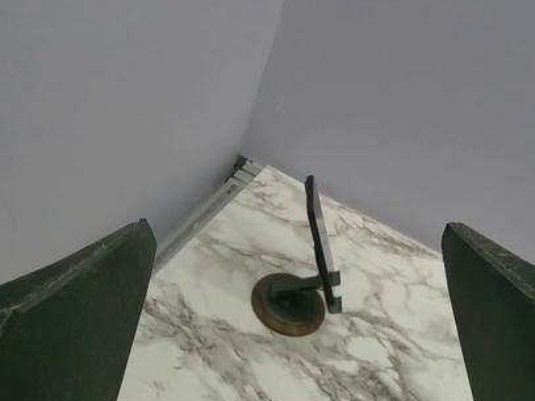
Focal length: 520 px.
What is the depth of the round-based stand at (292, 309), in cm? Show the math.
True size ≈ 9.1 cm
Edges: (255, 285), (318, 326)
Size in pixels = √((318 − 255)² + (326 − 285)²) = 75 px
Distance from the camera = focal length × true size / size in pixels = 520 × 9.1 / 75 = 63.1 cm
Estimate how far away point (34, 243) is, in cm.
43.6
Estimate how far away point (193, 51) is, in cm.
55.3
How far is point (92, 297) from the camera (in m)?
0.110
